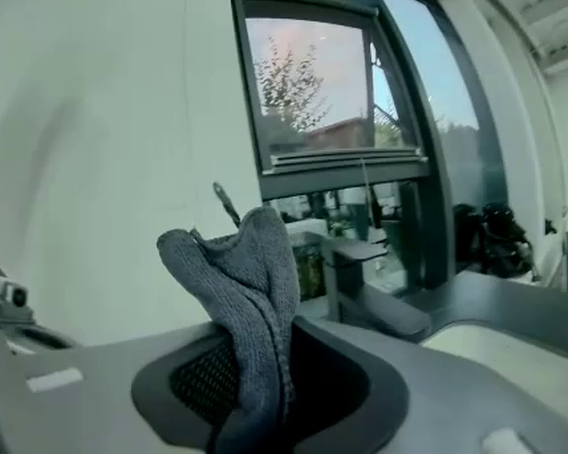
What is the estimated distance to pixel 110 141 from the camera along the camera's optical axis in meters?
0.238

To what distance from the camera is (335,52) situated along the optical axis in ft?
2.226

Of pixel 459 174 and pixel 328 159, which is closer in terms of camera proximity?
pixel 328 159

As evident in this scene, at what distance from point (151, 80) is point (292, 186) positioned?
1.485 feet

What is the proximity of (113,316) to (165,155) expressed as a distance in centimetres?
27.7

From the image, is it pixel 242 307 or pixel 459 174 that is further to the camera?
pixel 459 174

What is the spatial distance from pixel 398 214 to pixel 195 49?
1.021 meters

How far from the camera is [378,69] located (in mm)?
735

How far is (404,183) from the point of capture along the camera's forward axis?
2.928 feet

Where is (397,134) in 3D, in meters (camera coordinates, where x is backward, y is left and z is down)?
(-0.759, -0.496, -0.395)

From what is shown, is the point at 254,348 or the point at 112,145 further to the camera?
the point at 112,145

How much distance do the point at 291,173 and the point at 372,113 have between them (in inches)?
18.74

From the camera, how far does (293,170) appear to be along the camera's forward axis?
23.65 inches

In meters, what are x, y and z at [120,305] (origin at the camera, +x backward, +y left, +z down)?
(-0.256, 0.262, 0.131)

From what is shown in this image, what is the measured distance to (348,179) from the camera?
65.4 centimetres

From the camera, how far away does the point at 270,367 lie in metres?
0.090

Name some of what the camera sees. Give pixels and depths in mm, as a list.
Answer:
- grey cloth [247,280]: 94 mm

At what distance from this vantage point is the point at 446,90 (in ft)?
2.985
